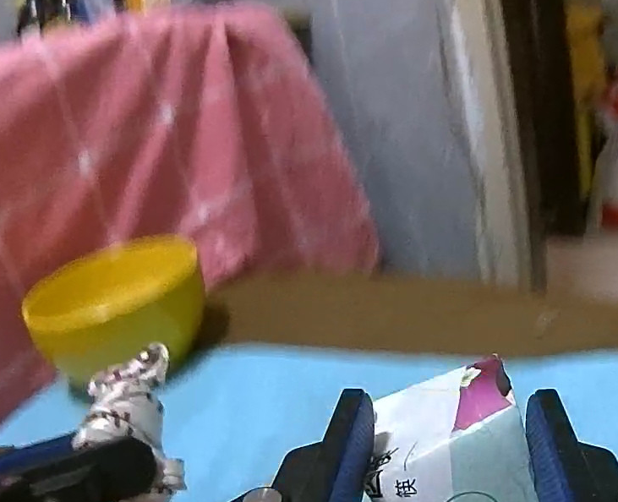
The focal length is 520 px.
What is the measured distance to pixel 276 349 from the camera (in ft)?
1.042

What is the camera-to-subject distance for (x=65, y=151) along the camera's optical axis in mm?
405

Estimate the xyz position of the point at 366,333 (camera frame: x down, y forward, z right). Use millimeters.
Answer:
(48, 297, 33)

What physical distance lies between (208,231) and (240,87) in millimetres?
164

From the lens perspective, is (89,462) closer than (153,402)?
Yes

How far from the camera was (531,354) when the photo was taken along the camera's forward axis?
9.03 inches

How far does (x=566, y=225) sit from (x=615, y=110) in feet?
1.253

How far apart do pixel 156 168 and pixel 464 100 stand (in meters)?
0.395

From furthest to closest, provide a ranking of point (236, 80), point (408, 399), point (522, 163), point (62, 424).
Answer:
point (522, 163), point (236, 80), point (62, 424), point (408, 399)

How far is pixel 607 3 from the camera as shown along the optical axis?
121.8 cm

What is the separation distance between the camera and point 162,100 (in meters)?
0.483

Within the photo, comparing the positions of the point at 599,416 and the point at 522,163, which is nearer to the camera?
the point at 599,416

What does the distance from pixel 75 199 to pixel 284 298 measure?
0.204m

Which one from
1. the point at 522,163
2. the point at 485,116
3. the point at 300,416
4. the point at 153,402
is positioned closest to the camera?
the point at 153,402

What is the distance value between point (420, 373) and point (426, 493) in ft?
0.502

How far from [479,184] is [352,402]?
0.614 metres

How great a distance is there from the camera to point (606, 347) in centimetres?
20.9

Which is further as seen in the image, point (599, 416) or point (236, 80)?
point (236, 80)

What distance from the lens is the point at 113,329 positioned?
0.299 m

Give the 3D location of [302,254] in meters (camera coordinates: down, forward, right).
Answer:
(0.005, 0.651, -0.009)

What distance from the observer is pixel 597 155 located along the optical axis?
1.372m

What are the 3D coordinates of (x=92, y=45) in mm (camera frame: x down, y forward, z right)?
(-183, 421, -207)

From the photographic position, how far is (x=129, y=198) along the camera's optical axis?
18.14 inches
